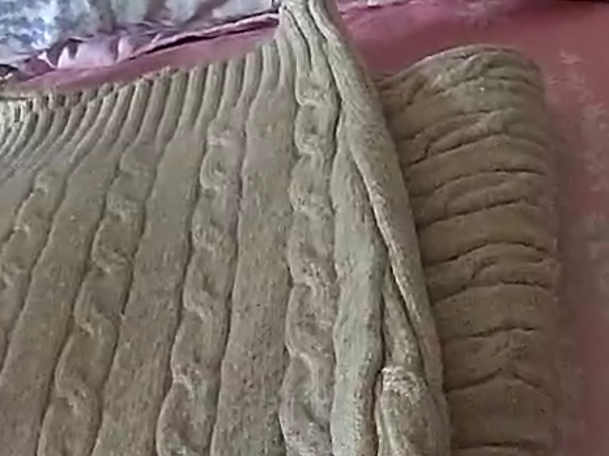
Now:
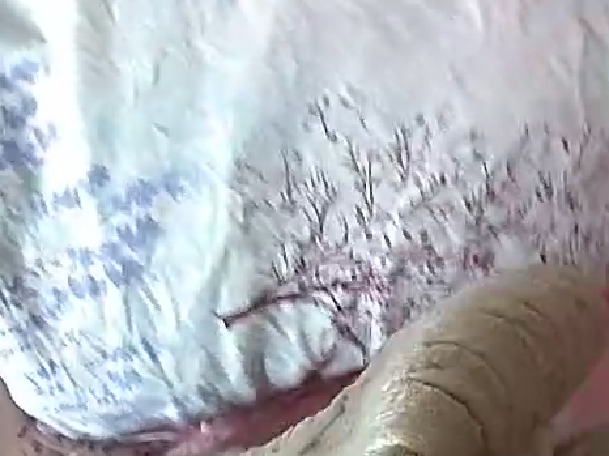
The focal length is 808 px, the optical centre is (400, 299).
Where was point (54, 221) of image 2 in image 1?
out of view
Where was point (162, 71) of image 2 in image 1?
out of view
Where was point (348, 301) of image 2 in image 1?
out of view
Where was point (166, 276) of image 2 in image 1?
out of view
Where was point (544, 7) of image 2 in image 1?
out of view
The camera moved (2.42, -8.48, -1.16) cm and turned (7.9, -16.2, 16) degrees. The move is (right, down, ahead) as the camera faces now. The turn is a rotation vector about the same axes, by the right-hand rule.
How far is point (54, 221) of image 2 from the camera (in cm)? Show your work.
Match in image 1: out of view, so can't triangulate
Estimated depth ≈ 27.2 cm
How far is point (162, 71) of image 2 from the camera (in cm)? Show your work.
Match in image 1: out of view, so can't triangulate
Estimated depth ≈ 22.8 cm
